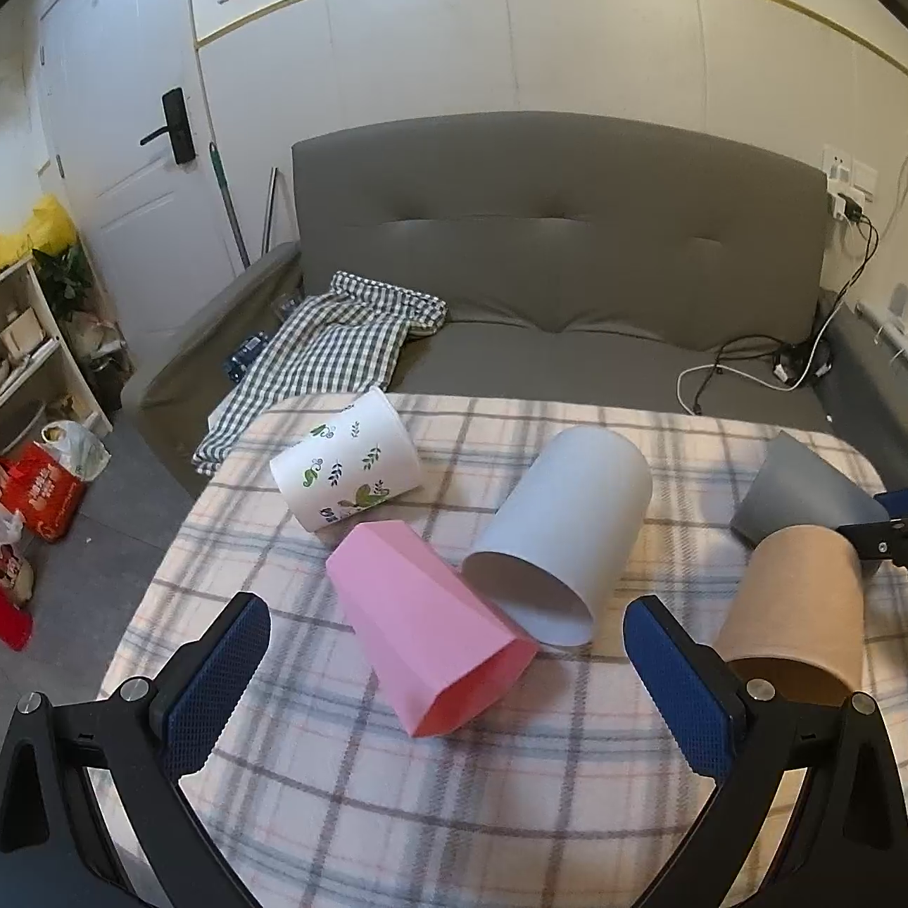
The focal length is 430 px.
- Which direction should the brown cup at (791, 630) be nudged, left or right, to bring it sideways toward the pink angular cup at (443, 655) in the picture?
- left
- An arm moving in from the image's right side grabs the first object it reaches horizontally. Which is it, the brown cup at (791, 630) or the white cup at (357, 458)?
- the brown cup
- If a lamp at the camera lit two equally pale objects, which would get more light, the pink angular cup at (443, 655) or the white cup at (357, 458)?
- the pink angular cup
